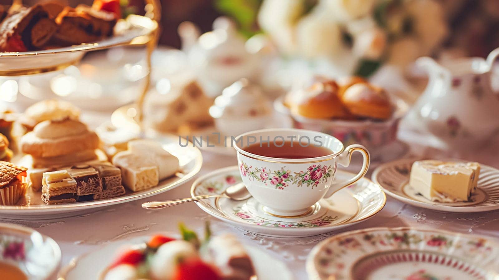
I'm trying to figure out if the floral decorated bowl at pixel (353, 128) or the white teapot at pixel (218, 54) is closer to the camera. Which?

the floral decorated bowl

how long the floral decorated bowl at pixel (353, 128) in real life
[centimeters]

about 12.3 centimeters

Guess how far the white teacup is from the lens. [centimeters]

about 55.8 centimeters

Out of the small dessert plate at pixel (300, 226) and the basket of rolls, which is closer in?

the small dessert plate

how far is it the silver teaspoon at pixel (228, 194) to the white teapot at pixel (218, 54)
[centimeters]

about 34.9 centimeters

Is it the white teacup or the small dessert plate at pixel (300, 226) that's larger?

the small dessert plate

